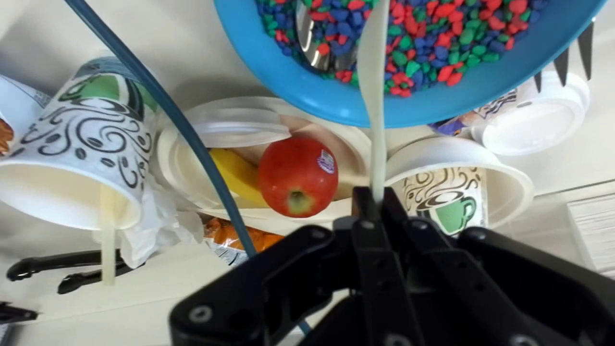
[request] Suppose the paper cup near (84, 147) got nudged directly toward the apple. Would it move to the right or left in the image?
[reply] Right
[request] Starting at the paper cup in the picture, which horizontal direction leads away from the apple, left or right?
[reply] Left
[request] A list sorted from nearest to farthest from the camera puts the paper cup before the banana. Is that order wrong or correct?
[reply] Correct
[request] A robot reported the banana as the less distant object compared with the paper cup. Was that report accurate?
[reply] No
